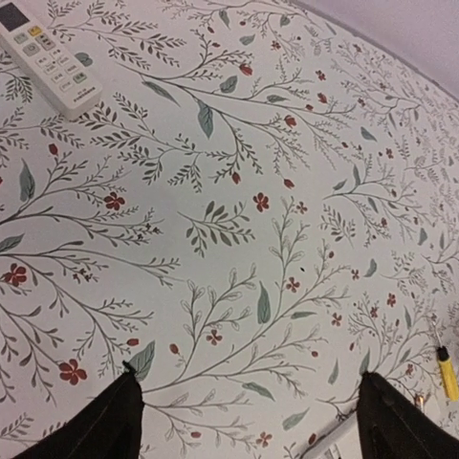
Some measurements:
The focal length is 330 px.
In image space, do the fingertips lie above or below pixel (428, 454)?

In the image, the fingertips are above pixel (428, 454).

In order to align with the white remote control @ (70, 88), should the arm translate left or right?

Looks like left.

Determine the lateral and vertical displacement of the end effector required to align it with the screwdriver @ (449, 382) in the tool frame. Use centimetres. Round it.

You'd move 28 centimetres right and 27 centimetres down.

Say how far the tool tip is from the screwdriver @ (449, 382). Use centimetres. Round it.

Close to 42 centimetres.

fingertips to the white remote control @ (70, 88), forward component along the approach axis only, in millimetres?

Approximately 168 millimetres.

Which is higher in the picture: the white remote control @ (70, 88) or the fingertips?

The white remote control @ (70, 88) is higher in the picture.

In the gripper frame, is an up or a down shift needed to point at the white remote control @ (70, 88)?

Go up.

